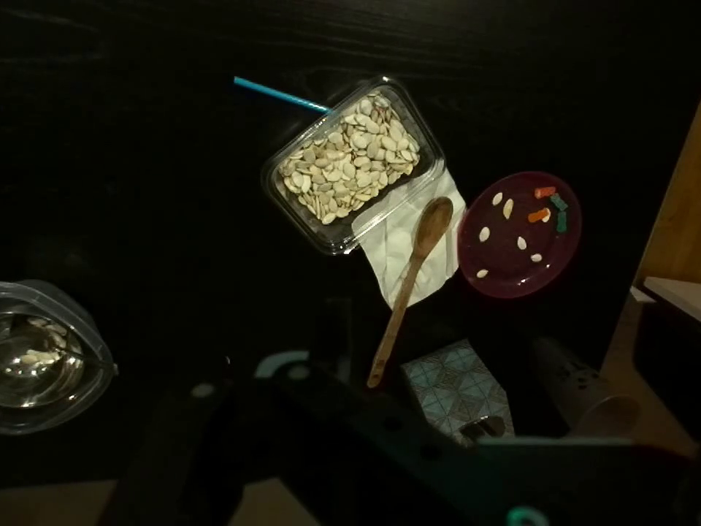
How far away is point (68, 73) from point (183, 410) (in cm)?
56.0

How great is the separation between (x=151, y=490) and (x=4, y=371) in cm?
62.9

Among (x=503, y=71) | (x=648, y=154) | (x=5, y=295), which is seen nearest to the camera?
(x=5, y=295)

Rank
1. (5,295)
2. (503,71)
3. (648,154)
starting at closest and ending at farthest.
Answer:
(5,295), (503,71), (648,154)

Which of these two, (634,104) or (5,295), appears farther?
(634,104)

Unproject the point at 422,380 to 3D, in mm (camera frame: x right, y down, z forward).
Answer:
(104, 168, 762)

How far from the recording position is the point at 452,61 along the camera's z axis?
625 mm

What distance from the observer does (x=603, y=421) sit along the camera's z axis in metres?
0.73

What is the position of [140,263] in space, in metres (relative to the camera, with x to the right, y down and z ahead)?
(-0.245, 0.000, 0.647)

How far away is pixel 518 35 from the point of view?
628 mm

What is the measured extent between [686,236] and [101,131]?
1.87m

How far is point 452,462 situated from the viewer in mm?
81

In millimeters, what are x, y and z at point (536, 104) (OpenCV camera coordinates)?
(237, -202, 667)

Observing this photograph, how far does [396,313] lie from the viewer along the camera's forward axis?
74.2 centimetres

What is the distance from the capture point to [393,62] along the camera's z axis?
61.2cm

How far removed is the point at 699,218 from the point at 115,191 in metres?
1.87

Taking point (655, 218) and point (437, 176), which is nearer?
point (437, 176)

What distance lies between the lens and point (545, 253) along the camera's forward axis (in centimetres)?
77.0

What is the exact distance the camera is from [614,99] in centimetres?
68.7

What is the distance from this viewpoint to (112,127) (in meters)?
0.58

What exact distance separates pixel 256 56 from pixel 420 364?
1.532 feet

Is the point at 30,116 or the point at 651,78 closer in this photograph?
the point at 30,116

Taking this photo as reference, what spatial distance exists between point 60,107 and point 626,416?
78.4 centimetres
